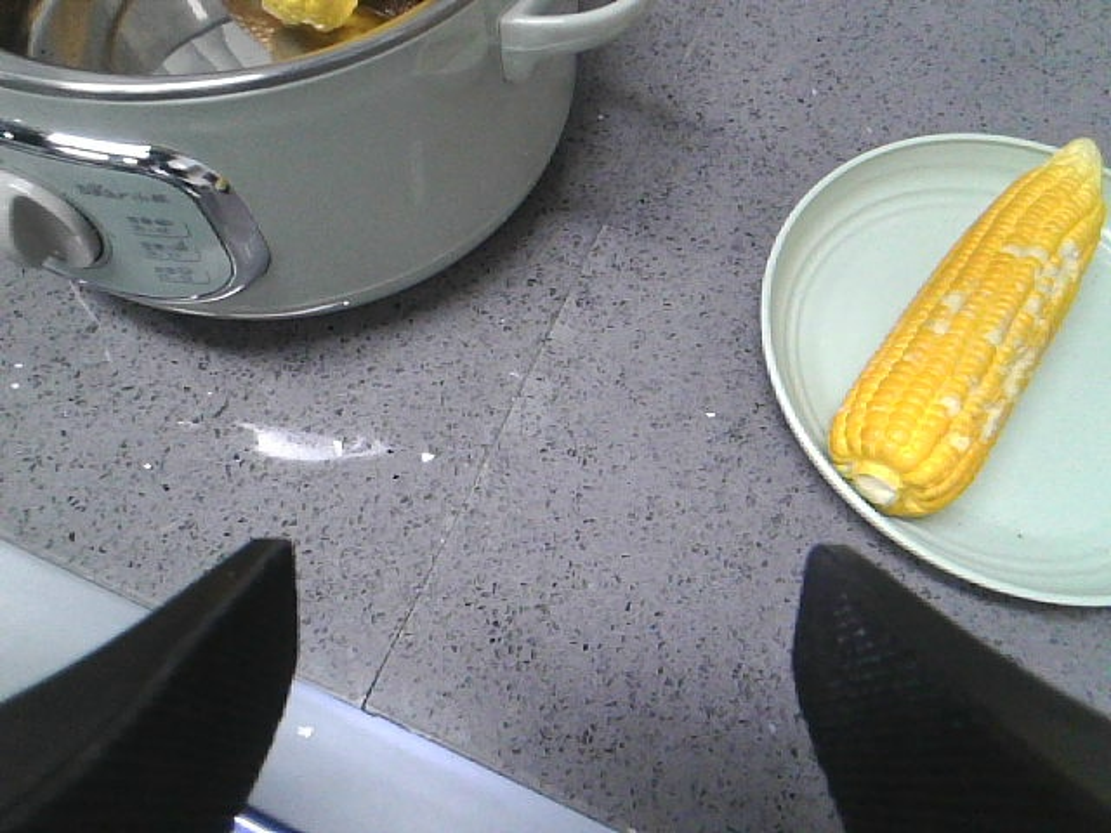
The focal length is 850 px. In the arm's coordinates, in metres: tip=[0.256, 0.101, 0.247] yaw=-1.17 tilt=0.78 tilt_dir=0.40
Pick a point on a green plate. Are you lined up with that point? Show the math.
Green plate: pixel (870, 233)
Going straight down, the gripper lands at: (546, 698)
Offset right in the image ≈ 0.131 m
Offset up in the image ≈ 0.187 m
Image right, in the arm's axes = (cos(yaw), sin(yaw)) = (cos(-1.17), sin(-1.17)) = (0.390, -0.921)
Image up, in the arm's axes = (-sin(yaw), cos(yaw)) = (0.921, 0.390)
Move = offset right × image right + offset up × image up = 0.131 × (0.390, -0.921) + 0.187 × (0.921, 0.390) = (0.223, -0.048) m
Goal = tip + move = (0.256, 0.101) + (0.223, -0.048) = (0.479, 0.053) m
Distance to move = √(0.223² + (-0.048)²) = 0.228 m
Lined up (within 0.02 m)? 0.228 ≥ 0.02, so no
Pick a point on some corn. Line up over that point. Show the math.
Corn: pixel (915, 426)
Going straight down, the gripper lands at: (546, 698)
Offset right in the image ≈ 0.119 m
Offset up in the image ≈ 0.083 m
Image right, in the arm's axes = (cos(yaw), sin(yaw)) = (cos(-1.17), sin(-1.17)) = (0.390, -0.921)
Image up, in the arm's axes = (-sin(yaw), cos(yaw)) = (0.921, 0.390)
Move = offset right × image right + offset up × image up = 0.119 × (0.390, -0.921) + 0.083 × (0.921, 0.390) = (0.123, -0.077) m
Goal = tip + move = (0.256, 0.101) + (0.123, -0.077) = (0.379, 0.024) m
Distance to move = √(0.123² + (-0.077)²) = 0.145 m
Lined up to begin with (within 0.02 m)? 0.145 ≥ 0.02, so no
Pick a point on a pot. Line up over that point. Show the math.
Pot: pixel (210, 160)
Going straight down, the gripper lands at: (546, 698)
Offset right in the image ≈ -0.099 m
Offset up in the image ≈ 0.134 m
Image right, in the arm's axes = (cos(yaw), sin(yaw)) = (cos(-1.17), sin(-1.17)) = (0.390, -0.921)
Image up, in the arm's axes = (-sin(yaw), cos(yaw)) = (0.921, 0.390)
Move = offset right × image right + offset up × image up = -0.099 × (0.390, -0.921) + 0.134 × (0.921, 0.390) = (0.085, 0.143) m
Goal = tip + move = (0.256, 0.101) + (0.085, 0.143) = (0.341, 0.244) m
Distance to move = √(0.085² + 0.143²) = 0.166 m
Lined up to begin with (within 0.02 m)? 0.166 ≥ 0.02, so no
